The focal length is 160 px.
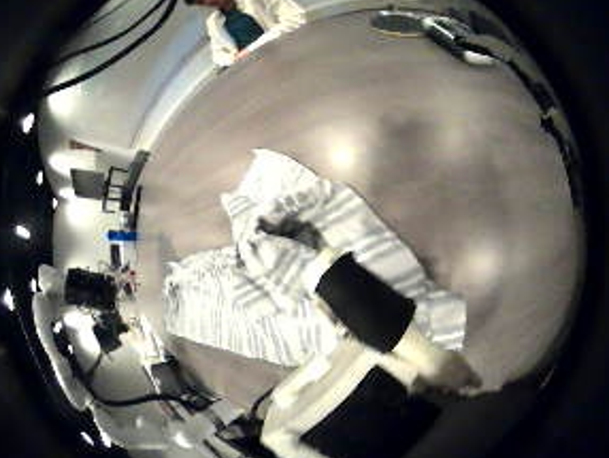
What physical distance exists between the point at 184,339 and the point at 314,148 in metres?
0.701

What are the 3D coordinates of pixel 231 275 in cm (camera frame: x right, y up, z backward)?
(-11.1, -7.2, -22.4)

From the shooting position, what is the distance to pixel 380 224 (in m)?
0.174

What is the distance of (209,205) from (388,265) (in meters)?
0.384

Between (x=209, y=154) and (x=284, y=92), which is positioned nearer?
(x=284, y=92)

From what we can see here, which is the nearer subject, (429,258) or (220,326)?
(429,258)

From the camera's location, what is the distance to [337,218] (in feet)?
0.647

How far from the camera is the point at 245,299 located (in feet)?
0.706

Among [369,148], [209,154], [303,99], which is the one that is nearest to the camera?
[369,148]

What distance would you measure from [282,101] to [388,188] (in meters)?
0.281

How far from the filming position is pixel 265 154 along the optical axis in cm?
26.6

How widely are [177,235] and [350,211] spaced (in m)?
0.517

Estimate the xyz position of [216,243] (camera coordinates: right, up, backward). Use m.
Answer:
(-0.197, -0.034, -0.328)

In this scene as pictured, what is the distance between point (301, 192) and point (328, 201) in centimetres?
3.8

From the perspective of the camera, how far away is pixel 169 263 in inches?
17.78

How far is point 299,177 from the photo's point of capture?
0.235m

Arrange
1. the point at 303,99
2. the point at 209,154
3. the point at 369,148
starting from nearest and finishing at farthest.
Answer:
the point at 369,148
the point at 303,99
the point at 209,154

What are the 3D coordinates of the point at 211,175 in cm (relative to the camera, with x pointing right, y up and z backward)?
(-23.5, 13.7, -35.9)

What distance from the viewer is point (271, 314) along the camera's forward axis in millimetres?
217

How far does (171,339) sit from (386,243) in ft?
2.813

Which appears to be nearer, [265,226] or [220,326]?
[265,226]

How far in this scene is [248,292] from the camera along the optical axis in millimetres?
218

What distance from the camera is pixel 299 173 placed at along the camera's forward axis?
0.770ft
